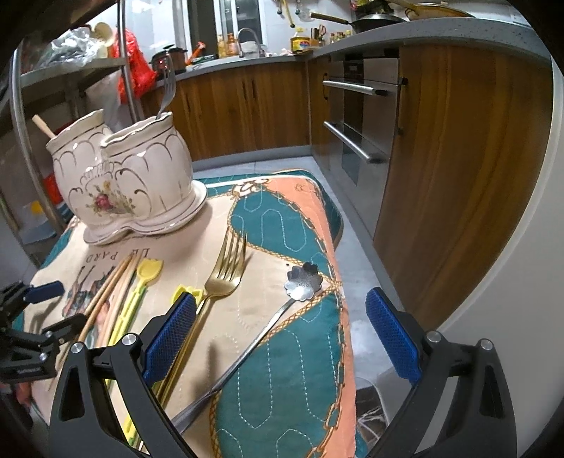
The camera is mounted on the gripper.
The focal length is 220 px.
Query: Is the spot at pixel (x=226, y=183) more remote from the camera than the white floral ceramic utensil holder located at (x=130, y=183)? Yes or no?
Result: yes
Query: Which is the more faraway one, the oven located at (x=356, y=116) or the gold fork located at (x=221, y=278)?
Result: oven
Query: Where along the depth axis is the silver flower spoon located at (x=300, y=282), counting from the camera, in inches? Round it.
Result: 6
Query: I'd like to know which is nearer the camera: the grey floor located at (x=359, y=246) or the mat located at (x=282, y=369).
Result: mat
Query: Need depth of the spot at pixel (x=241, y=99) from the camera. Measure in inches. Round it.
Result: 50
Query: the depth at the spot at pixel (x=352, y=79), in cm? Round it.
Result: 62
